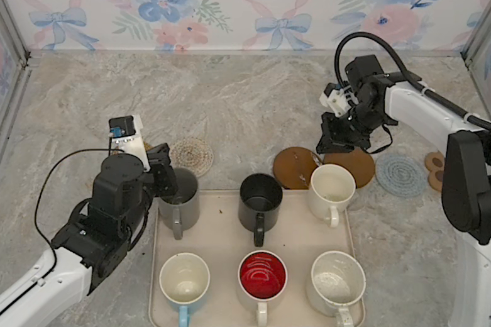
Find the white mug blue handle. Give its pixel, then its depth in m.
(184, 279), 0.844 m
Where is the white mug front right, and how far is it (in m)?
(337, 279), 0.853 m
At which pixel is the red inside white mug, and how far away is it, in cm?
(263, 274), 85.4 cm
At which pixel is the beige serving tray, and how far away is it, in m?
(299, 236), 0.918 m
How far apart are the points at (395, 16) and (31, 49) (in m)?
0.954
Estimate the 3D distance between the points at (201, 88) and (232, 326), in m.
0.552
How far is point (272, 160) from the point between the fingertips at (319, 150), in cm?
10.2
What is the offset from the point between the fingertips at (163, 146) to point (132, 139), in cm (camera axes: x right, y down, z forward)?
-3.6, -2.0, -10.8
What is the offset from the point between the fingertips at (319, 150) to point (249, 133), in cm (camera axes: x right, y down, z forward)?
-14.4, -3.3, 7.3
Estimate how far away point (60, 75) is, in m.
1.190
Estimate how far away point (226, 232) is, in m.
0.924
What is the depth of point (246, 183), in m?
0.884
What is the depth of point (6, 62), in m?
1.213
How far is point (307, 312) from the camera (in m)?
0.821
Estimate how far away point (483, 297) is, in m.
0.618
